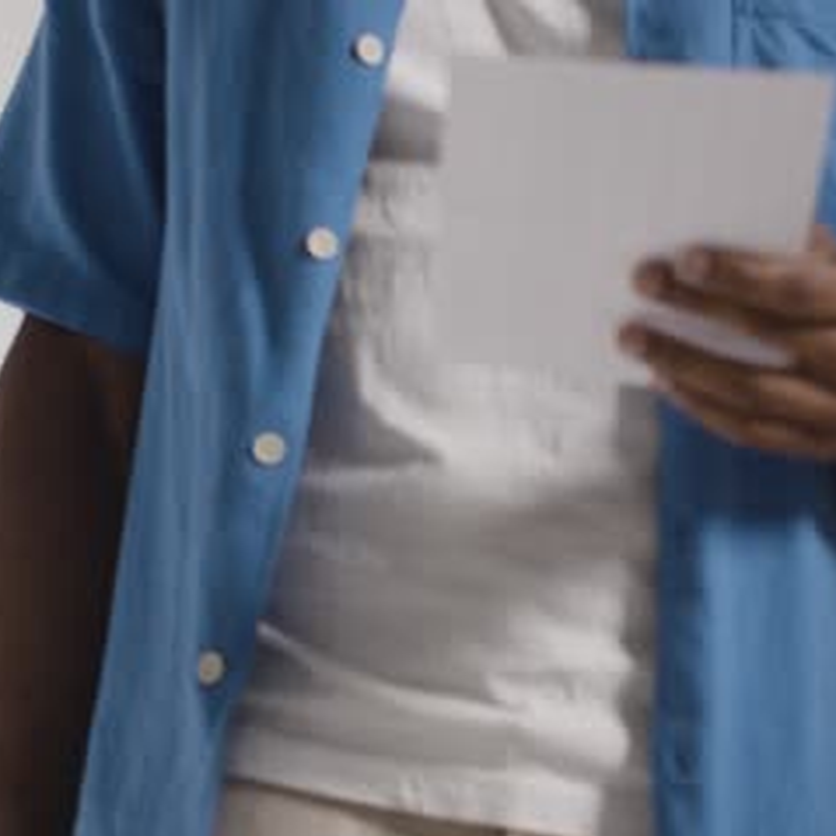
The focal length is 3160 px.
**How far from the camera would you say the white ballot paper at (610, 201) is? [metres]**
Around 1.223m.

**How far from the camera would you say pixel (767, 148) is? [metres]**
Around 1.195m.

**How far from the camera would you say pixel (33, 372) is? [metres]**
Around 1.471m.

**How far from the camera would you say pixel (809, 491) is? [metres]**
Around 1.429m.

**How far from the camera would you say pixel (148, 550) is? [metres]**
Around 1.408m.

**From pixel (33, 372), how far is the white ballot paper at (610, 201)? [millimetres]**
381mm or so.

